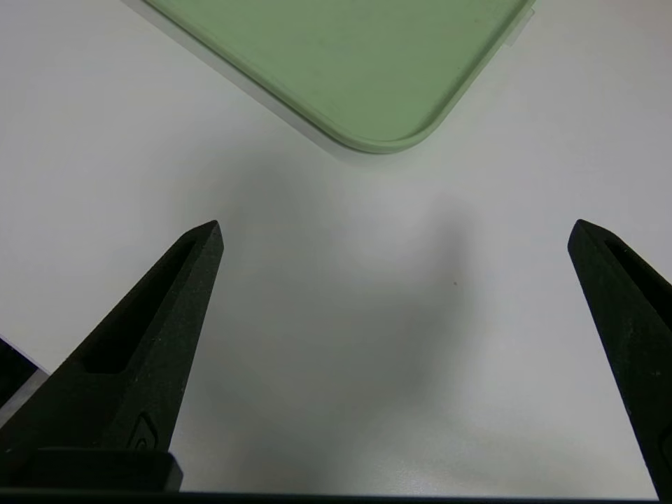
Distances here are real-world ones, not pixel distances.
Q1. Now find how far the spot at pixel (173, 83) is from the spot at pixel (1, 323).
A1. 12.0 centimetres

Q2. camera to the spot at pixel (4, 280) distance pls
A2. 17.7 centimetres

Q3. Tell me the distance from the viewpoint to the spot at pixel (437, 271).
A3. 19.8 centimetres

